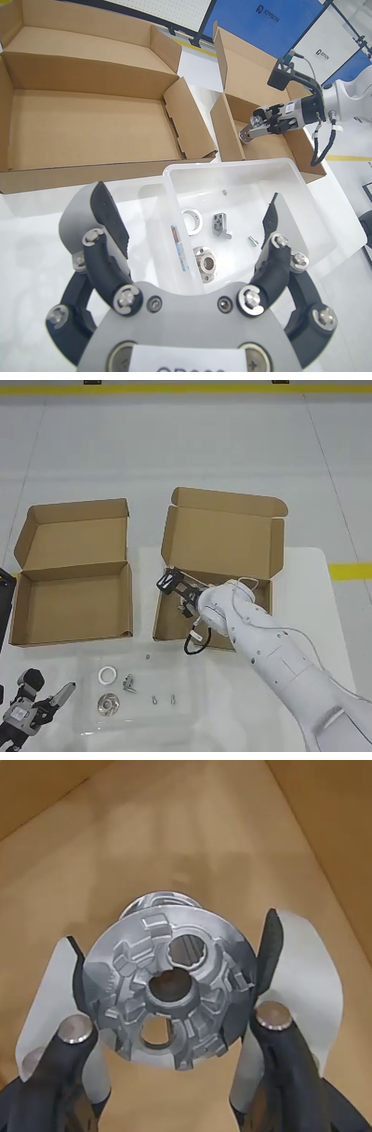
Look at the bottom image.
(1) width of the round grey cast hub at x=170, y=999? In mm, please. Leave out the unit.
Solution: 53
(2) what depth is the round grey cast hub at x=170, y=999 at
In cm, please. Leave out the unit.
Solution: 11.2
